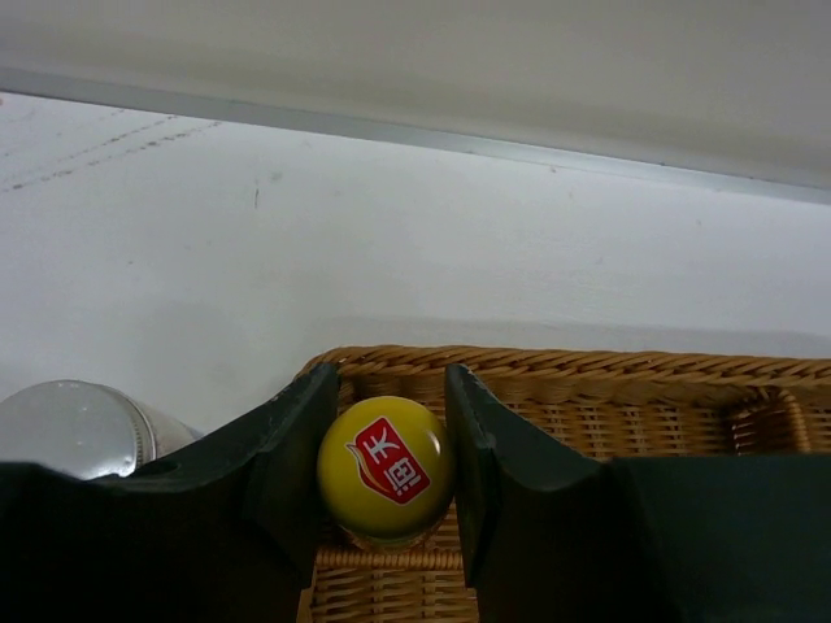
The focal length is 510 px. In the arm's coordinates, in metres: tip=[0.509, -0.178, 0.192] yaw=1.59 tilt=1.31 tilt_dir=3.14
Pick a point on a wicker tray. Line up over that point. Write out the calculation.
Wicker tray: at (607, 403)
Going straight down, the gripper lands at: (373, 463)
Error right in the image ≈ 0.146 m
Error up in the image ≈ 0.037 m
Image right, in the arm's axes = (cos(yaw), sin(yaw)) = (cos(1.59), sin(1.59)) = (-0.019, 1.000)
Image up, in the arm's axes = (-sin(yaw), cos(yaw)) = (-1.000, -0.019)
Move = error right · image right + error up · image up = 0.146 · (-0.019, 1.000) + 0.037 · (-1.000, -0.019) = (-0.040, 0.145) m
New position = tip + move = (0.509, -0.178) + (-0.040, 0.145) = (0.469, -0.033) m
Length of the move = √((-0.040)² + 0.145²) = 0.150 m
Already lined up (within 0.02 m)? 0.150 ≥ 0.02, so no
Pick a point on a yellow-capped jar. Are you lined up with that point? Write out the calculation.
Yellow-capped jar: at (384, 460)
Going straight down, the gripper lands at: (373, 463)
Error right in the image ≈ -0.003 m
Error up in the image ≈ -0.030 m
Image right, in the arm's axes = (cos(yaw), sin(yaw)) = (cos(1.59), sin(1.59)) = (-0.019, 1.000)
Image up, in the arm's axes = (-sin(yaw), cos(yaw)) = (-1.000, -0.019)
Move = error right · image right + error up · image up = -0.003 · (-0.019, 1.000) + (-0.030) · (-1.000, -0.019) = (0.030, -0.002) m
New position = tip + move = (0.509, -0.178) + (0.030, -0.002) = (0.539, -0.180) m
Length of the move = √(0.030² + (-0.002)²) = 0.030 m
Lined up (within 0.02 m)? 0.030 ≥ 0.02, so no
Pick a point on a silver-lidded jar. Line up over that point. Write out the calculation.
Silver-lidded jar: at (82, 428)
Going straight down, the gripper lands at: (373, 463)
Error right in the image ≈ -0.100 m
Error up in the image ≈ -0.011 m, after correcting for the viewing angle (in raw pixels, the point is above the landing spot)
Image right, in the arm's axes = (cos(yaw), sin(yaw)) = (cos(1.59), sin(1.59)) = (-0.019, 1.000)
Image up, in the arm's axes = (-sin(yaw), cos(yaw)) = (-1.000, -0.019)
Move = error right · image right + error up · image up = -0.100 · (-0.019, 1.000) + (-0.011) · (-1.000, -0.019) = (0.013, -0.100) m
New position = tip + move = (0.509, -0.178) + (0.013, -0.100) = (0.522, -0.278) m
Length of the move = √(0.013² + (-0.100)²) = 0.101 m
Already lined up (within 0.02 m)? 0.101 ≥ 0.02, so no
